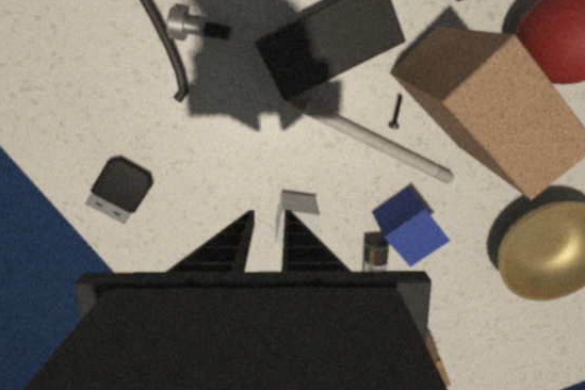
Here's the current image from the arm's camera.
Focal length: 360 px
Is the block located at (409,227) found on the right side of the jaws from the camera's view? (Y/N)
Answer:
Y
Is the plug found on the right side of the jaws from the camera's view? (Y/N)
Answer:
N
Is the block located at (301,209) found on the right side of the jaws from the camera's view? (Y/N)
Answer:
Y
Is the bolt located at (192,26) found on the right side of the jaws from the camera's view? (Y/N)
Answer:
N
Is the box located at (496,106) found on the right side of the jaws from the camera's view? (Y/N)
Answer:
Y
